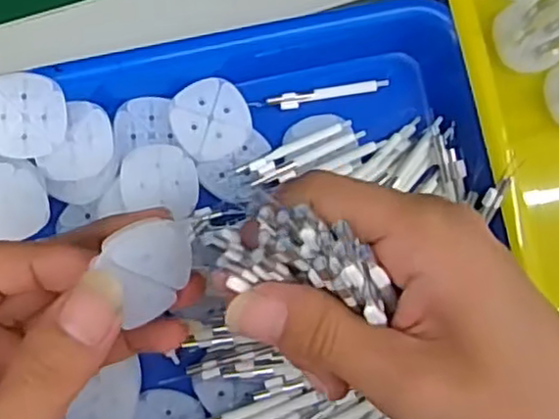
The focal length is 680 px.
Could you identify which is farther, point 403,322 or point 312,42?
point 312,42

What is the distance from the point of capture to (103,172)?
30.3cm

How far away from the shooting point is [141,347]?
243 millimetres

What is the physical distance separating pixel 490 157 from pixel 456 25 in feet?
0.21

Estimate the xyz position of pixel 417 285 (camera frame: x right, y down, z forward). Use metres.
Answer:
(0.039, 0.022, 0.198)

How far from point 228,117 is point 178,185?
3.9 cm

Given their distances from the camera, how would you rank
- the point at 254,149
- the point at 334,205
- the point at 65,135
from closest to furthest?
1. the point at 334,205
2. the point at 65,135
3. the point at 254,149

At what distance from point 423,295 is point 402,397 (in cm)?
3.0

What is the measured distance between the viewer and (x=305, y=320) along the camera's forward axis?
206 mm

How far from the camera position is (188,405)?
0.31 meters

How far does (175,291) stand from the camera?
0.23 metres

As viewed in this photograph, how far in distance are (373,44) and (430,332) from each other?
181 mm

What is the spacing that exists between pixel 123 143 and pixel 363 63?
4.97 inches

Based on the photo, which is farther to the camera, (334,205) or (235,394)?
(235,394)

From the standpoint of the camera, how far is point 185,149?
12.20 inches

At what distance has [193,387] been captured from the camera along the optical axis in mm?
312

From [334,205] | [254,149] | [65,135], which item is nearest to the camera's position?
[334,205]

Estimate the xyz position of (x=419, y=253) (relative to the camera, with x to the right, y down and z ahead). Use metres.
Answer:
(0.039, 0.012, 0.194)

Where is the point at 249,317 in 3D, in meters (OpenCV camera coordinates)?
(-0.009, 0.033, 0.206)

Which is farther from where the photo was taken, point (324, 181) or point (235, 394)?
point (235, 394)

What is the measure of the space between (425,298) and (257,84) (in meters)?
0.18

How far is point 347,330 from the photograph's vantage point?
20.3 cm

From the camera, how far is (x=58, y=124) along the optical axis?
0.29 meters
